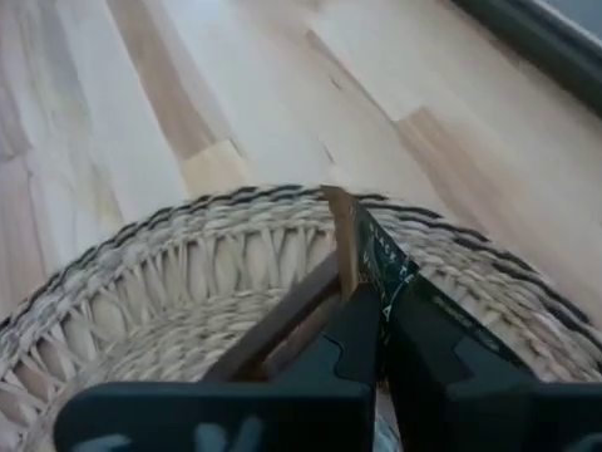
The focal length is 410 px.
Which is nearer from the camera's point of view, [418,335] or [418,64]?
[418,335]

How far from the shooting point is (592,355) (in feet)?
0.523

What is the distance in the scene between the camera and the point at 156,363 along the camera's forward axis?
0.683 ft

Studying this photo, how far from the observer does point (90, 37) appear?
1.210 feet

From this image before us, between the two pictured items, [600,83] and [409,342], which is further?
[600,83]

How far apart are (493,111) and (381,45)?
0.311ft

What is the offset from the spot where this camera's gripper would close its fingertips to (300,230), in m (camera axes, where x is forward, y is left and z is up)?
(0.115, 0.021, 0.017)

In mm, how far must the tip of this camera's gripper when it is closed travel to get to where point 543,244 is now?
129

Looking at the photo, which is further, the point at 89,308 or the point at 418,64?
the point at 418,64

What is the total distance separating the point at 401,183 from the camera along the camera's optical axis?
0.226 metres

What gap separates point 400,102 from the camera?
0.253m

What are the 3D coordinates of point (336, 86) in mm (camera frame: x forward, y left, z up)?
(273, -25, 94)

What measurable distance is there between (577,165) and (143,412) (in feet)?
0.783

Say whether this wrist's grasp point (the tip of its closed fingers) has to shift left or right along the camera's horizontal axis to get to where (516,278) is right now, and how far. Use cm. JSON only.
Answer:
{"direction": "right", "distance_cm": 8.0}

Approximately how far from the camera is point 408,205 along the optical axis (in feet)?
0.703

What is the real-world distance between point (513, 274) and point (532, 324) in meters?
0.025

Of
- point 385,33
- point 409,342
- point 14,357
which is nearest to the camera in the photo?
point 409,342

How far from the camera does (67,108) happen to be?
1.079 feet

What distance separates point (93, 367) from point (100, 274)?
52 millimetres

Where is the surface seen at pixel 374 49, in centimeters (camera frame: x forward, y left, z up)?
(28.1, -5.2, 12.4)

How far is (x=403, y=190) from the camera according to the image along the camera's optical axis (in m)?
0.223

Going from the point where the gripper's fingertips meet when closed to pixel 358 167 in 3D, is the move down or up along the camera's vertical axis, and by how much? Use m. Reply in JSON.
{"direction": "up", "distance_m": 0.054}

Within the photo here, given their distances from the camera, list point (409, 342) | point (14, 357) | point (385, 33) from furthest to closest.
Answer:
1. point (385, 33)
2. point (14, 357)
3. point (409, 342)

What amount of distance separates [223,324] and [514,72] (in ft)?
0.752

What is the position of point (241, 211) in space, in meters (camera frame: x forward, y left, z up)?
(0.238, 0.033, 0.008)

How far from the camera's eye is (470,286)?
7.30 inches

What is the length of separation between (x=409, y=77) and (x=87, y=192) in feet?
0.741
